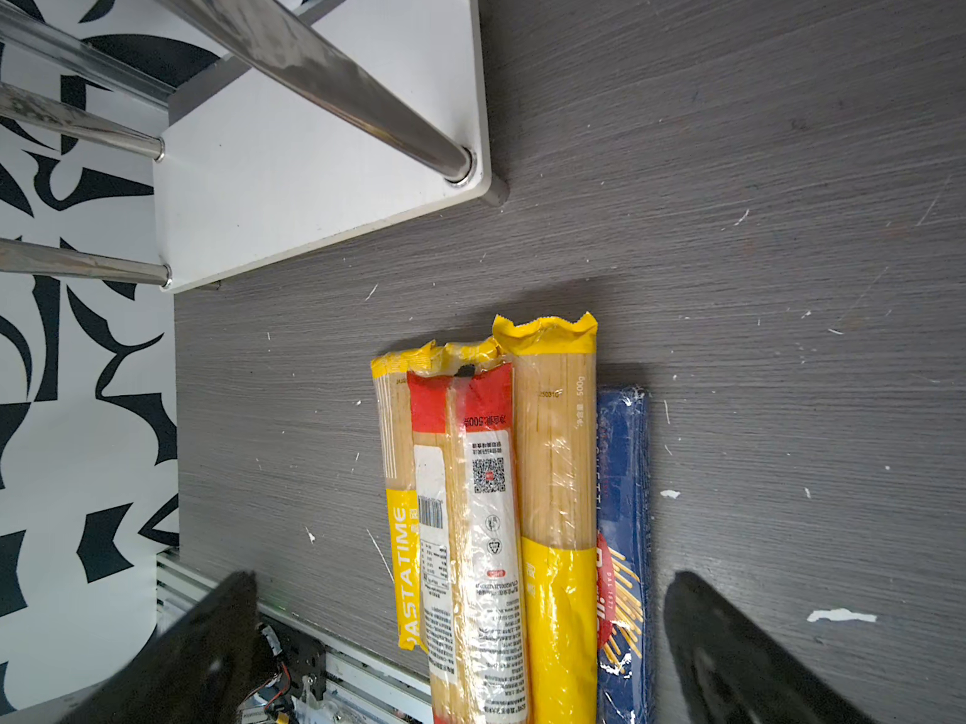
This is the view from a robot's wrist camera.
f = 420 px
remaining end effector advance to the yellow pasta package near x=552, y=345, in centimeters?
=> 21.7 cm
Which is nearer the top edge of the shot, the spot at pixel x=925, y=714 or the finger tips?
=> the finger tips
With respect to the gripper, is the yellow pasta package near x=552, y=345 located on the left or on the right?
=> right
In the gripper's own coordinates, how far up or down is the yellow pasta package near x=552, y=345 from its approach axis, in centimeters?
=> 4.8 cm down
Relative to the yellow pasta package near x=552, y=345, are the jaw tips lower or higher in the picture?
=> lower
